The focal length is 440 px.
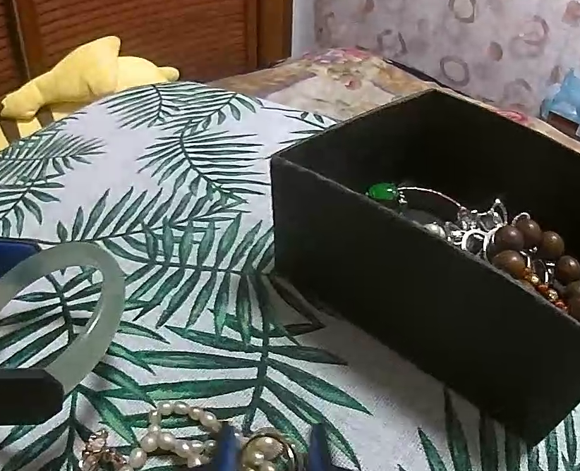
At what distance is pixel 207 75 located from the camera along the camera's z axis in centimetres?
120.7

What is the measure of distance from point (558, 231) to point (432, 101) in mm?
94

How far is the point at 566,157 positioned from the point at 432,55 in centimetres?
197.6

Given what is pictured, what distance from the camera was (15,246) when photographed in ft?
0.48

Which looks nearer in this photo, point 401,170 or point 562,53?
point 401,170

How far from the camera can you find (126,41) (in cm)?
93.5

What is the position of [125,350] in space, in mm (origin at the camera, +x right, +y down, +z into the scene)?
(-63, 42, 153)

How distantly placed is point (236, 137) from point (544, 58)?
1.86 m

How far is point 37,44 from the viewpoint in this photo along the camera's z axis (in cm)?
74.9

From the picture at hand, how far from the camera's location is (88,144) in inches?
11.77

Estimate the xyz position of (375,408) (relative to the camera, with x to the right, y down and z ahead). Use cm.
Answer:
(2.9, 5.7, 13.6)

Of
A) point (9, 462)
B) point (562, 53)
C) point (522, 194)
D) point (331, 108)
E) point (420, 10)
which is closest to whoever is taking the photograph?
point (9, 462)

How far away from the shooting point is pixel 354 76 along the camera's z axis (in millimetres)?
1248

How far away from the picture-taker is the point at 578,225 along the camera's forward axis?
0.19m

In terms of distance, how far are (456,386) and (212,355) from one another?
89mm

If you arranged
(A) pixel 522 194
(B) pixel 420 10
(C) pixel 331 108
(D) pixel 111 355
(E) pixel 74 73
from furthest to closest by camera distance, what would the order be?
(B) pixel 420 10 > (C) pixel 331 108 > (E) pixel 74 73 > (A) pixel 522 194 > (D) pixel 111 355

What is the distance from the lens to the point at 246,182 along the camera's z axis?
9.70 inches

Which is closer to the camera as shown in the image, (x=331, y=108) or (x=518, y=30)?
(x=331, y=108)

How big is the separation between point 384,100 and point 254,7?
50.3 centimetres

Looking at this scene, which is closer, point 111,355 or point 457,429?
point 457,429

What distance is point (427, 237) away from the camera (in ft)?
0.39

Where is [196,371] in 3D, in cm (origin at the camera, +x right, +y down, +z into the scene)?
(-3.3, 4.8, 14.7)

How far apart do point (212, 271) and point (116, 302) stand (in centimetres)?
6.6
